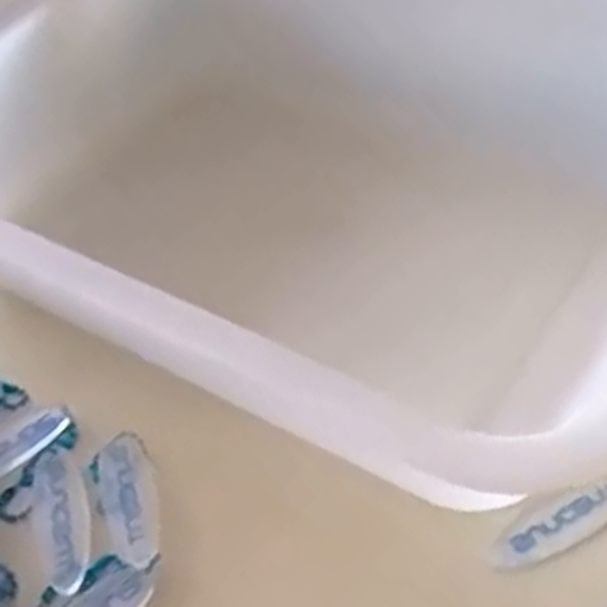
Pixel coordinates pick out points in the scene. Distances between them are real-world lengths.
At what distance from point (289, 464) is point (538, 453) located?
0.109 meters

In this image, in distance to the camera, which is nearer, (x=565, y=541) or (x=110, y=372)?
(x=565, y=541)

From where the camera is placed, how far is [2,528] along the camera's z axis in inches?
13.76

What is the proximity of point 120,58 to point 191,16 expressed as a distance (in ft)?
0.143

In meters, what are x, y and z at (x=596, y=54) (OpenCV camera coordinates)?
(0.131, -0.112, 0.443)

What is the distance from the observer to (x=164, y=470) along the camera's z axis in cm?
35.6

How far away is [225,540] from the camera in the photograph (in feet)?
1.122

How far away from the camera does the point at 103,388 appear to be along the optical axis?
15.07 inches

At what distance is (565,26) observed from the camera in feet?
1.473

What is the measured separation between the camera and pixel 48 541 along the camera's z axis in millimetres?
341

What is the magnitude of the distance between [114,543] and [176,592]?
2.7cm

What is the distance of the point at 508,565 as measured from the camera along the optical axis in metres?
0.325

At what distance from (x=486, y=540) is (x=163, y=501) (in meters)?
0.108

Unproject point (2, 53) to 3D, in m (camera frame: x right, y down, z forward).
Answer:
(-0.135, -0.113, 0.453)

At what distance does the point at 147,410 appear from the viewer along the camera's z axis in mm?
372

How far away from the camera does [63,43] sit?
1.552 ft

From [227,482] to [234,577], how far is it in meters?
0.032

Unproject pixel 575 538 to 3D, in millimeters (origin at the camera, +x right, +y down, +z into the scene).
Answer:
(89, 76, 332)

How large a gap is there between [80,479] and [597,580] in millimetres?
175
